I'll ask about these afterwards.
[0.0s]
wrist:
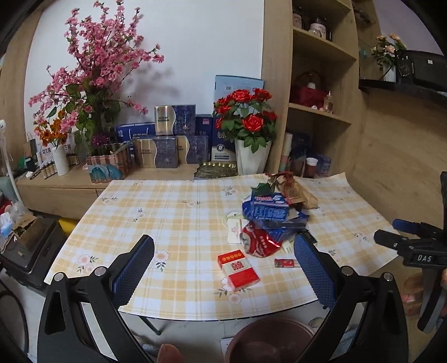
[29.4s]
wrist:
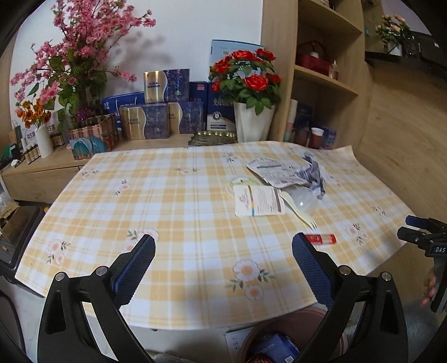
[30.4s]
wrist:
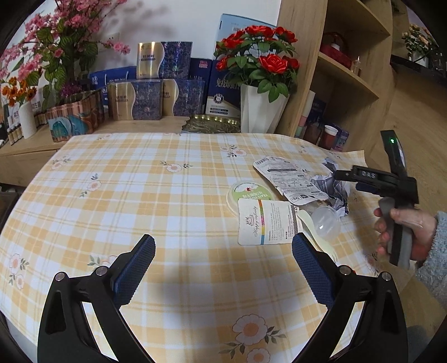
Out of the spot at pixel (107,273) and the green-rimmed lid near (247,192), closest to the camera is the spot at pixel (107,273).
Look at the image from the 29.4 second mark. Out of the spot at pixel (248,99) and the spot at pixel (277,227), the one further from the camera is the spot at pixel (248,99).
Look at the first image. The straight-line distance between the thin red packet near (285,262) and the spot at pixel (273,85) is 77.9 cm.
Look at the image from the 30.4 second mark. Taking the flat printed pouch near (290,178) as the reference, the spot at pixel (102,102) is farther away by 19.7 cm.
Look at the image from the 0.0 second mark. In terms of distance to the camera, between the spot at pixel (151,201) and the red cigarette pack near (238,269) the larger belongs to the spot at pixel (151,201).
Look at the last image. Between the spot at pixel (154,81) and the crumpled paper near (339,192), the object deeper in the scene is the spot at pixel (154,81).
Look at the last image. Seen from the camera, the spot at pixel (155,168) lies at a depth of 32.8 cm.
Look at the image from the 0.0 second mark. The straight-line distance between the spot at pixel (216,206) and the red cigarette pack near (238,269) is 26.5 cm.
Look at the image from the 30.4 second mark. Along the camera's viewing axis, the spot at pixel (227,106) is 72.6 cm out.
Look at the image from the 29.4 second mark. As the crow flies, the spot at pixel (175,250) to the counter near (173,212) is 9.1 cm.
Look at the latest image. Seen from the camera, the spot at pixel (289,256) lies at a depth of 22.1 cm.
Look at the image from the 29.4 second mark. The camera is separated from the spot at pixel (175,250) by 25.4 cm.
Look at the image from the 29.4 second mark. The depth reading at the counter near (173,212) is 32.6 cm.
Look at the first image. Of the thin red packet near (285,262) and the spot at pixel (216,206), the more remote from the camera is the spot at pixel (216,206).
